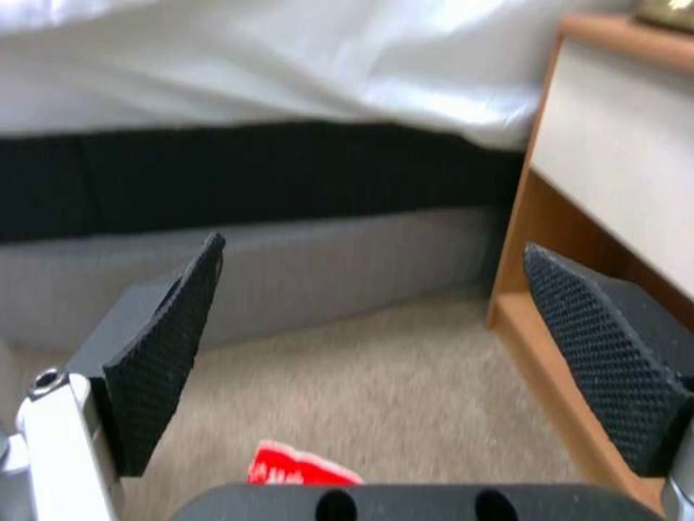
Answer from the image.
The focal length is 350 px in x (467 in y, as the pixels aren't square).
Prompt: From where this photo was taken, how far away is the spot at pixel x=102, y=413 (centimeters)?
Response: 7.0 centimetres

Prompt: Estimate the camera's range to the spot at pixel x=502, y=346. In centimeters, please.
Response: 69.7 centimetres

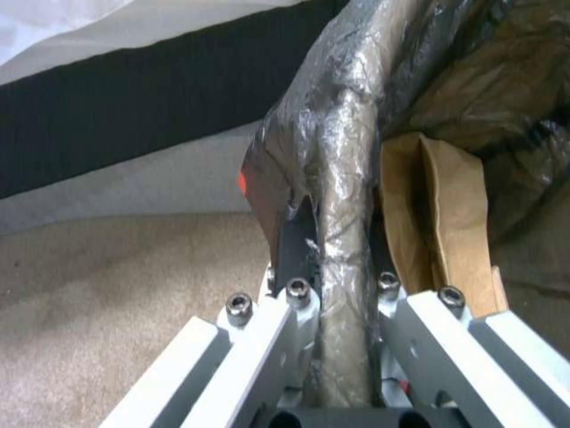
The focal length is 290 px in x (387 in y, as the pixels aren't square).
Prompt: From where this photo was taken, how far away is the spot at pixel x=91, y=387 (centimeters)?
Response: 49.2 centimetres

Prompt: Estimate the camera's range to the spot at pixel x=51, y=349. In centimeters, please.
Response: 51.4 centimetres

